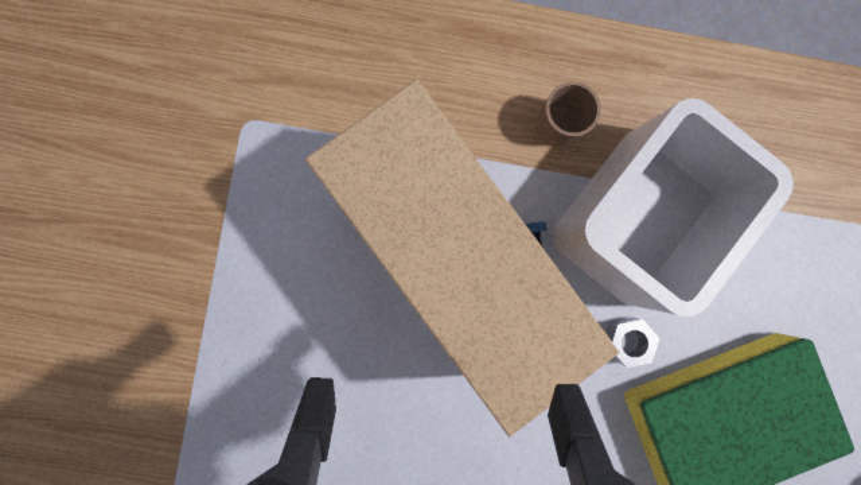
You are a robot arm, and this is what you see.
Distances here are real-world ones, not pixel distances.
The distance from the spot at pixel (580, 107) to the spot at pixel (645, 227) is 8.3 cm.
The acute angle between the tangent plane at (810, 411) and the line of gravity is 90°.
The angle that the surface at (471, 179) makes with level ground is 0°.
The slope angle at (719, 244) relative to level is 90°.
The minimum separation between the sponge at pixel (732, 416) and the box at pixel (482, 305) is 6.4 cm.
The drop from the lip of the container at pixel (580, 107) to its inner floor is 2.9 cm.
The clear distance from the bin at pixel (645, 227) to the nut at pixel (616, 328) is 0.7 cm.
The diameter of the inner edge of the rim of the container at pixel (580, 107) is 2.7 cm.
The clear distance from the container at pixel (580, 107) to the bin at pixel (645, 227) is 2.2 cm.
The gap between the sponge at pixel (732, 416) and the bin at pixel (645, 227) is 4.5 cm.
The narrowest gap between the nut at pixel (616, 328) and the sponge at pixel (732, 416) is 1.5 cm.
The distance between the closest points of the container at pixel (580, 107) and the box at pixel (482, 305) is 6.2 cm.
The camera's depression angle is 87°.
